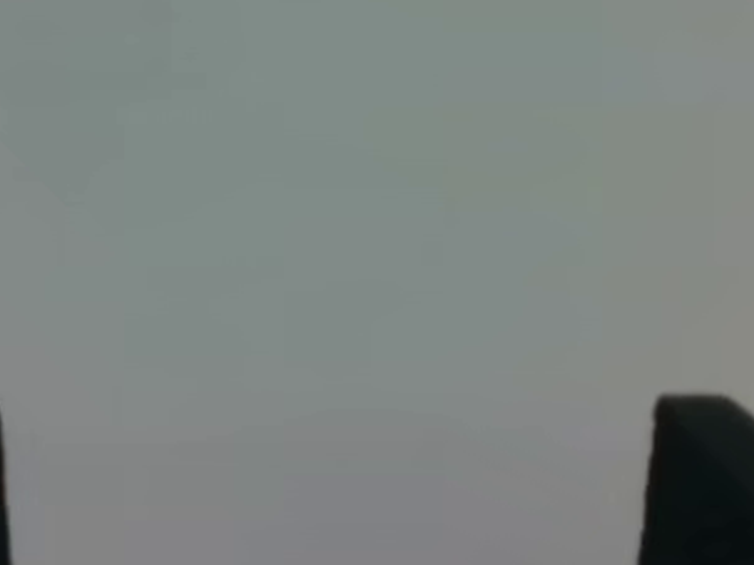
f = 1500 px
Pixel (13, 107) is 0.0in above the table.
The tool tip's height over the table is 8.7in.
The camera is 13.4in above the table.
